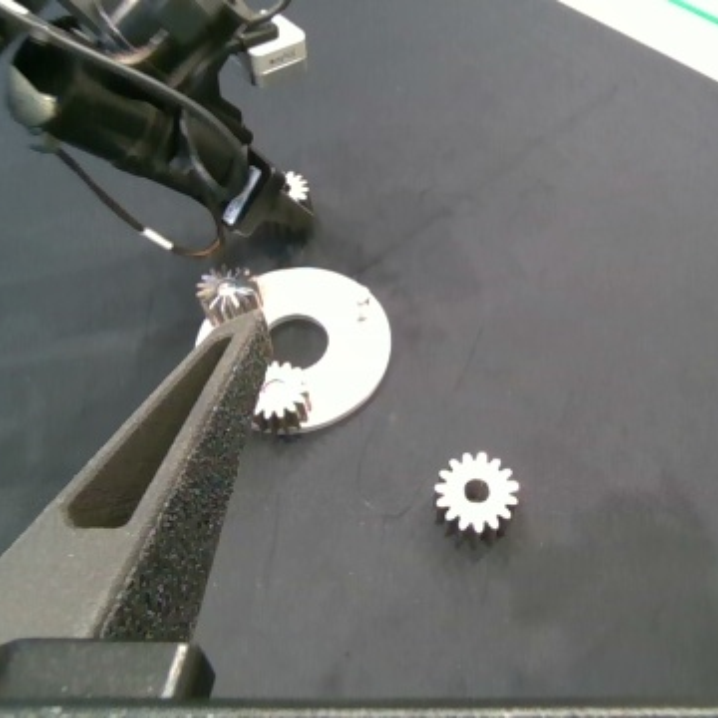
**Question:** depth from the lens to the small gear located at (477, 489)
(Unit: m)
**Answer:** 0.406 m.

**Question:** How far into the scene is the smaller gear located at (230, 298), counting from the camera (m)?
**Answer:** 0.461 m.

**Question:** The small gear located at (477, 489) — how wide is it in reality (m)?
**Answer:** 0.046 m.

